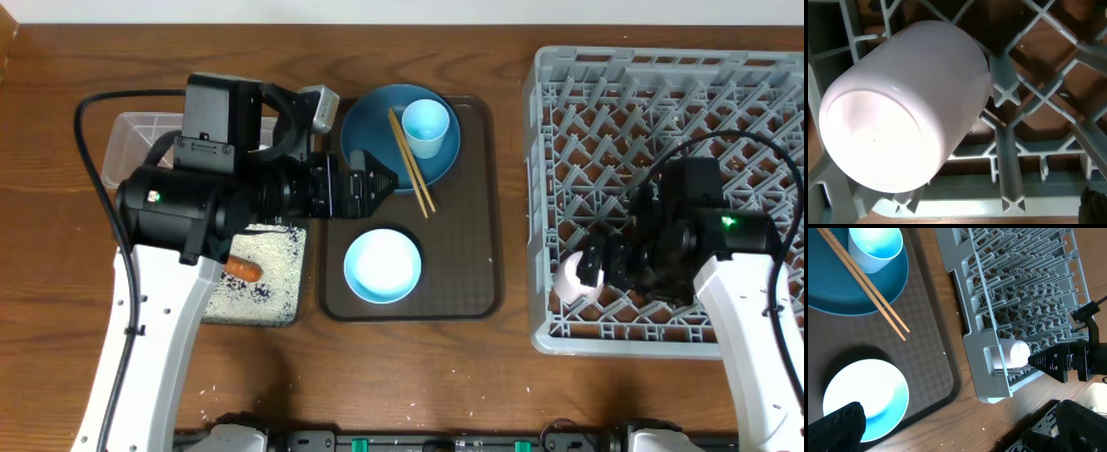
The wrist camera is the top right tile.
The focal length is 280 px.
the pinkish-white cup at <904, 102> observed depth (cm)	10
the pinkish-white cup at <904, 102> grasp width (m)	0.05
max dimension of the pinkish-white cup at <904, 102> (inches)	4
